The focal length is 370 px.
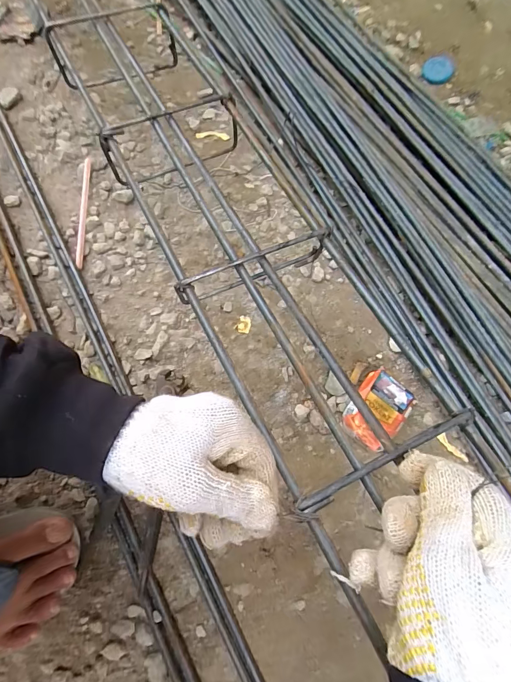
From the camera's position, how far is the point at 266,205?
0.55 m

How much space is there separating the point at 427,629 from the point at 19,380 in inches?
8.98

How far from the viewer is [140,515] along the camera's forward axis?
390 mm

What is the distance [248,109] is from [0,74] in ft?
1.43

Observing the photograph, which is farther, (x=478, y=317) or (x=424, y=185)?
(x=424, y=185)

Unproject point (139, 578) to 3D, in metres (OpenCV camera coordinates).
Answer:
(-0.113, 0.231, 0.357)

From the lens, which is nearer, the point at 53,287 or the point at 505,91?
the point at 53,287

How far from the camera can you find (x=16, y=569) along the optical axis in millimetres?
329

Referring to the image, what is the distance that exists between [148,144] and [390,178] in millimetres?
384

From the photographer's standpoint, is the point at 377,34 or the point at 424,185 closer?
the point at 424,185

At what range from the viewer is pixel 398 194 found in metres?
0.54

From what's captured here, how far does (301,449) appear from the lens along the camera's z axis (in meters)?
0.43

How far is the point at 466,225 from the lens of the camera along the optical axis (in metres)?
0.53

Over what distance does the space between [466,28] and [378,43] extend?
160mm

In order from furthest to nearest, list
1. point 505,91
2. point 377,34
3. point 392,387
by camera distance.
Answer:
1. point 377,34
2. point 505,91
3. point 392,387

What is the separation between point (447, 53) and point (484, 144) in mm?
211

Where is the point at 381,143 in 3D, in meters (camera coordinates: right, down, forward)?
(0.198, -0.311, 0.577)

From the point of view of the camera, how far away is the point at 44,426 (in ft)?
0.65

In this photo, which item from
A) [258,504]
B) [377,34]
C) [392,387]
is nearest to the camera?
[258,504]

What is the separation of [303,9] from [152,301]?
25.21 inches

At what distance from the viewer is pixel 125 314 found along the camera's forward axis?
47.9 cm

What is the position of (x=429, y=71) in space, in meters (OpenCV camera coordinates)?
(0.312, -0.482, 0.657)

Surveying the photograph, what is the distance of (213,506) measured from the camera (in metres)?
0.21
